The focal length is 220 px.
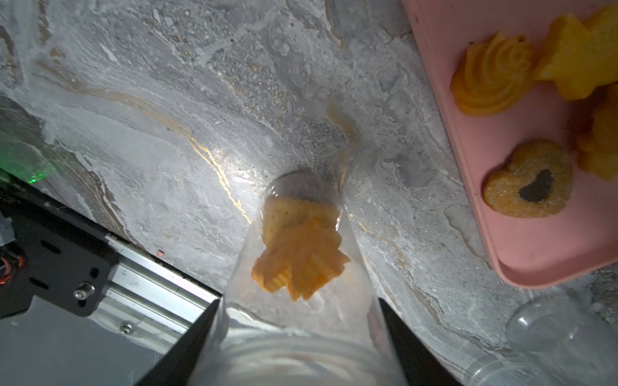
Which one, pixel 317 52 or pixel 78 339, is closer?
pixel 317 52

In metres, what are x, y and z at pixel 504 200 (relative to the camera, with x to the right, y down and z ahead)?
(0.134, 0.007, 0.141)

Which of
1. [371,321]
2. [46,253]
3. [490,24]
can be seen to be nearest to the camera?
[371,321]

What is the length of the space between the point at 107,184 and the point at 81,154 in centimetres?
2.4

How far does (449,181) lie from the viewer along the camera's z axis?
15.1cm

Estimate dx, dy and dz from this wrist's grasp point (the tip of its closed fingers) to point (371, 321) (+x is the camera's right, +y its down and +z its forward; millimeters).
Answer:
(29, 0, -7)

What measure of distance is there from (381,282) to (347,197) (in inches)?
3.11

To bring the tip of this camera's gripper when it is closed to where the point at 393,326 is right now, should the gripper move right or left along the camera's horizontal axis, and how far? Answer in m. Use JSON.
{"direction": "right", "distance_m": 0.032}

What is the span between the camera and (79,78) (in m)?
0.136

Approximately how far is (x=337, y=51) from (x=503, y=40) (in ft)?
0.282

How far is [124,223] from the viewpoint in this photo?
168 mm

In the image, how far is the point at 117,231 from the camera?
171 millimetres

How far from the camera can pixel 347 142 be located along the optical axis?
0.144 metres

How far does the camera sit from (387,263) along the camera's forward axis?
17.4cm

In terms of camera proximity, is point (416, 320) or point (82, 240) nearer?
point (82, 240)

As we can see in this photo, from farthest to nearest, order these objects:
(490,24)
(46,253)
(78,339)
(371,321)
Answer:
(78,339)
(46,253)
(490,24)
(371,321)

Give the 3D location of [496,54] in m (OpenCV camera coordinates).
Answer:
(0.104, -0.066, 0.113)

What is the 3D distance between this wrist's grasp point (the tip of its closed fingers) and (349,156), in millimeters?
94

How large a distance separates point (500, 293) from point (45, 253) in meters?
0.367

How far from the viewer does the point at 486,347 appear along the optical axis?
201mm

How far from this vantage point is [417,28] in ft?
0.385

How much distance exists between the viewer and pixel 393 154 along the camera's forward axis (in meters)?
0.146

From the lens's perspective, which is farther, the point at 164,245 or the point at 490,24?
the point at 164,245

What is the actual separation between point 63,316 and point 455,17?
0.367m

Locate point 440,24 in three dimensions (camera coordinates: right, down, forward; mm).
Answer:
(77, -84, 118)

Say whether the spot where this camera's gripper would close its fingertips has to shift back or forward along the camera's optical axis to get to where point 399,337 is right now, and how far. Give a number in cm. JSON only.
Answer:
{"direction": "back", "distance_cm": 2.3}

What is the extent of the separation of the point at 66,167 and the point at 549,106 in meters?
0.322
